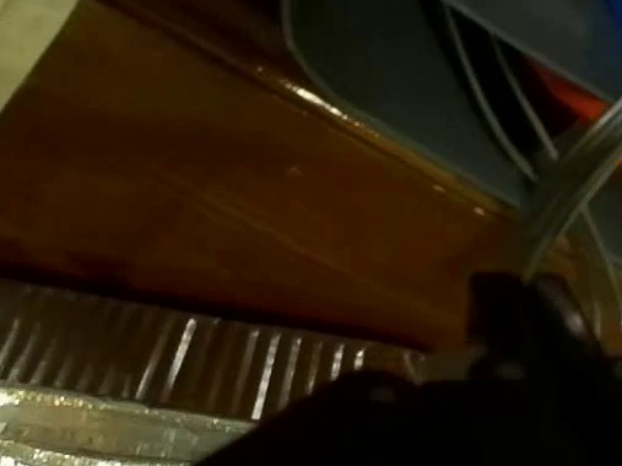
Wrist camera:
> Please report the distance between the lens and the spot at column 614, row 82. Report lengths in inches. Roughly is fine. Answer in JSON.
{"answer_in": 10}
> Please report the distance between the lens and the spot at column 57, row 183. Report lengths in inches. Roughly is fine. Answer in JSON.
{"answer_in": 14}
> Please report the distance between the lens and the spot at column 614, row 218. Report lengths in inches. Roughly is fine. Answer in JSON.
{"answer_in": 13}
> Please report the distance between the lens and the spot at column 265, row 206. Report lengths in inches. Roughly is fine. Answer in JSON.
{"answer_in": 14}
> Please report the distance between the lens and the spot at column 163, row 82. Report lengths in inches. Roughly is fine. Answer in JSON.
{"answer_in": 12}
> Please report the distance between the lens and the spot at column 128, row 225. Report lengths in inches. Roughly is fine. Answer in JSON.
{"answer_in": 15}
